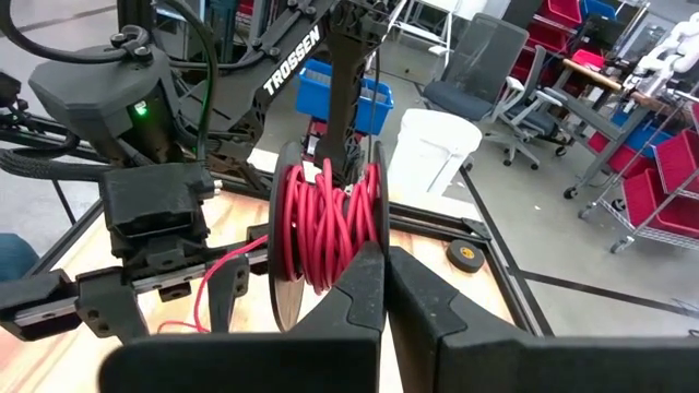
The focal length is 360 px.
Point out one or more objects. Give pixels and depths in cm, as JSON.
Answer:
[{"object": "reel", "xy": [326, 236], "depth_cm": 11.3}]

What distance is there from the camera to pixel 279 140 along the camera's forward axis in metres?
2.432

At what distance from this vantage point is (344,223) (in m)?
0.113

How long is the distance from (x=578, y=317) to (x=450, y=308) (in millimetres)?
2327

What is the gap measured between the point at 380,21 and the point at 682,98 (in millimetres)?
3138

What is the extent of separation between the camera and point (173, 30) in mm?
2231

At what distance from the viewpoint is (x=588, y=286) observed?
220.4 centimetres

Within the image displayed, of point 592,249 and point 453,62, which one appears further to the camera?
point 453,62

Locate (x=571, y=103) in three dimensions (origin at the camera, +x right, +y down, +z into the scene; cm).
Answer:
(208.4, -89.9, 332.2)

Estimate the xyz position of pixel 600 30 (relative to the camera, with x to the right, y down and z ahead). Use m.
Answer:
(2.706, -1.830, 3.815)

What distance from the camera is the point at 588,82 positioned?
11.683 feet

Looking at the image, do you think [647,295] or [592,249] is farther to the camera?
[592,249]

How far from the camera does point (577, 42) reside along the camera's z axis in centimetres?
380.2

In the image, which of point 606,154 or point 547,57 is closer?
point 606,154

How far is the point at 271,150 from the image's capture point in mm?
2318

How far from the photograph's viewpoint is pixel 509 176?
3239 millimetres

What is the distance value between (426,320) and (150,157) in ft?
0.849

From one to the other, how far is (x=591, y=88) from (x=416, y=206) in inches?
149.40
